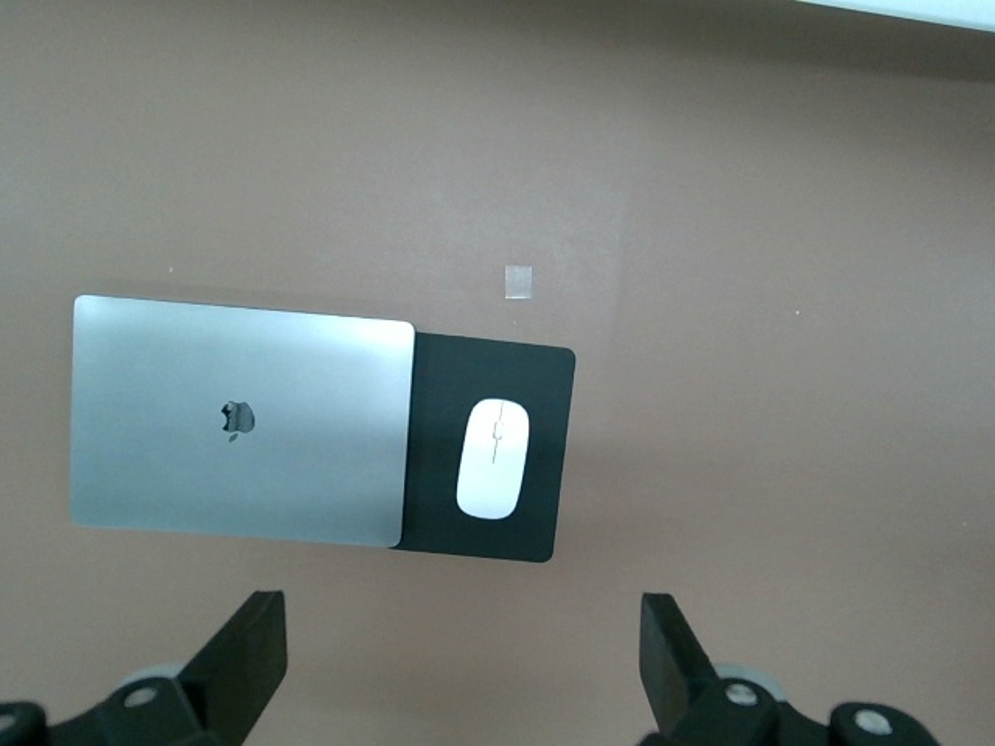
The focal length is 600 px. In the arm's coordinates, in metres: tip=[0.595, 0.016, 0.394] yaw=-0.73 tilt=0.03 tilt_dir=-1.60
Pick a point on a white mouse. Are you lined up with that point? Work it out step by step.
White mouse: at (493, 459)
Going straight down, the gripper lands at: (482, 398)
Error right in the image: about 0.009 m
Error up in the image: about -0.056 m
Image right, in the arm's axes = (cos(yaw), sin(yaw)) = (cos(-0.73), sin(-0.73)) = (0.745, -0.667)
Image up, in the arm's axes = (-sin(yaw), cos(yaw)) = (0.667, 0.745)
Move = error right * image right + error up * image up = 0.009 * (0.745, -0.667) + (-0.056) * (0.667, 0.745) = (-0.031, -0.048) m
New position = tip + move = (0.595, 0.016) + (-0.031, -0.048) = (0.564, -0.032) m
Length of the move = sqrt((-0.031)^2 + (-0.048)^2) = 0.057 m
Lined up (within 0.02 m)? 0.057 >= 0.02, so no
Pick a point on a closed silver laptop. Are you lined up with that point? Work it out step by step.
Closed silver laptop: at (241, 420)
Going straight down, the gripper lands at: (482, 398)
Error right in the image: about -0.220 m
Error up in the image: about -0.013 m
Image right, in the arm's axes = (cos(yaw), sin(yaw)) = (cos(-0.73), sin(-0.73)) = (0.745, -0.667)
Image up, in the arm's axes = (-sin(yaw), cos(yaw)) = (0.667, 0.745)
Move = error right * image right + error up * image up = -0.220 * (0.745, -0.667) + (-0.013) * (0.667, 0.745) = (-0.173, 0.137) m
New position = tip + move = (0.595, 0.016) + (-0.173, 0.137) = (0.422, 0.153) m
Length of the move = sqrt((-0.173)^2 + 0.137^2) = 0.221 m
Lined up (within 0.02 m)? 0.221 >= 0.02, so no
